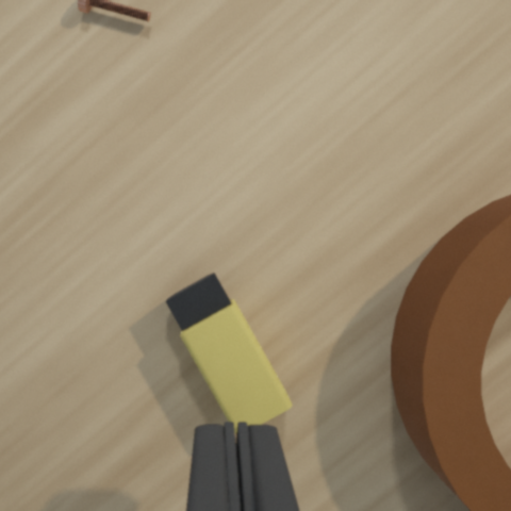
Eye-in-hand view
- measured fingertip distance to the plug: 2.8 centimetres
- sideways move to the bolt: Left: 3.3 centimetres
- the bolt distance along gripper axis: 9.6 centimetres
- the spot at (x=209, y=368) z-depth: 14.4 centimetres
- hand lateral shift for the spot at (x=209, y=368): Left: 0.5 centimetres
